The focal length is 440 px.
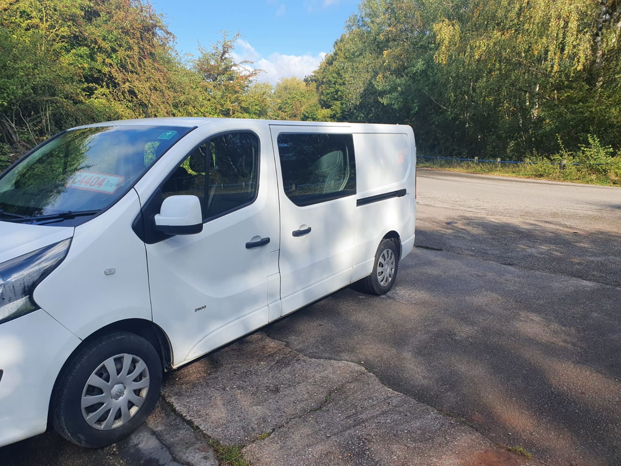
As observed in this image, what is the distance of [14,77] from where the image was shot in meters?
9.86

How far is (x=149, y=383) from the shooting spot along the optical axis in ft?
9.21

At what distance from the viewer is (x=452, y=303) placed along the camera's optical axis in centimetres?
517

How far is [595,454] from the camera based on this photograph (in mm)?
2652

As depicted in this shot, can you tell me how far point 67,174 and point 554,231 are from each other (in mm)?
8852

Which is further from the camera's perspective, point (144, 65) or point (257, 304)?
point (144, 65)

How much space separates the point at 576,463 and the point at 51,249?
3.22m

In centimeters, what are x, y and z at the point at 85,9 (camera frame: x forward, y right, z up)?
(1553, -799, 795)

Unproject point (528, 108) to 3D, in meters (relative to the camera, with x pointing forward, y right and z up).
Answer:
(25.89, 12.95, 7.39)

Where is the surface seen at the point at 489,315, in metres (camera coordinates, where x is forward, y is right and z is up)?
(4.80, 1.97, -0.91)

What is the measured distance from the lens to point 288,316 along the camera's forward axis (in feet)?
15.3

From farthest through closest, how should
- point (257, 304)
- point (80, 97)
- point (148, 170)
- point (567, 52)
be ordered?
point (567, 52) → point (80, 97) → point (257, 304) → point (148, 170)

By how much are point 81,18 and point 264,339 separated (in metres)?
15.3

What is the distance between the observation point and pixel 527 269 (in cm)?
650

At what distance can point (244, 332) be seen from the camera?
11.2 ft

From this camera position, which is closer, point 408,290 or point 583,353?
point 583,353

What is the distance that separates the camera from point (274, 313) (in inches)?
144

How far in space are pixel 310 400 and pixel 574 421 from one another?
180cm

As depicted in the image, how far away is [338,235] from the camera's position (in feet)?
14.3

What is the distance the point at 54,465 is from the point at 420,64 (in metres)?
31.8

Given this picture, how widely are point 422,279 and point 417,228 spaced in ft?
11.7

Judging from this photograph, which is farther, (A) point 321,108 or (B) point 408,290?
(A) point 321,108

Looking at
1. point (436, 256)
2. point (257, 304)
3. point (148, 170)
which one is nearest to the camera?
point (148, 170)
